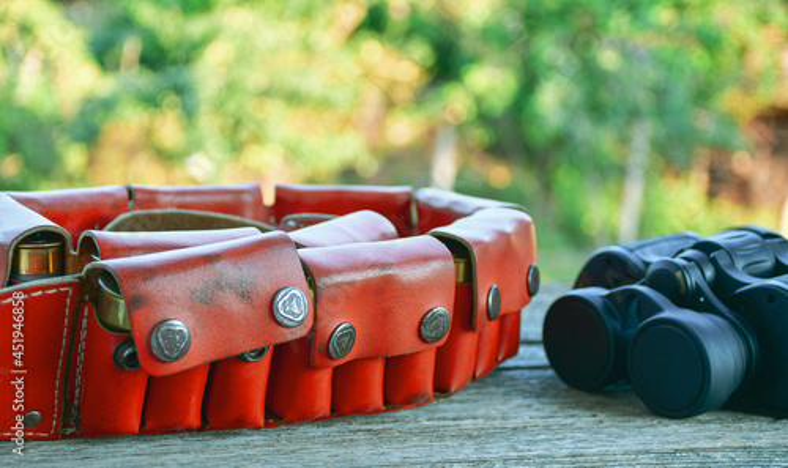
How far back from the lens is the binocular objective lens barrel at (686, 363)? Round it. 56 centimetres or so.
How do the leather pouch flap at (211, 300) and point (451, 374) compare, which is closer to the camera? The leather pouch flap at (211, 300) is in front.
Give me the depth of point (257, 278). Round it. 53 centimetres from the camera.
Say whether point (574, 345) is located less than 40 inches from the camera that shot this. Yes.
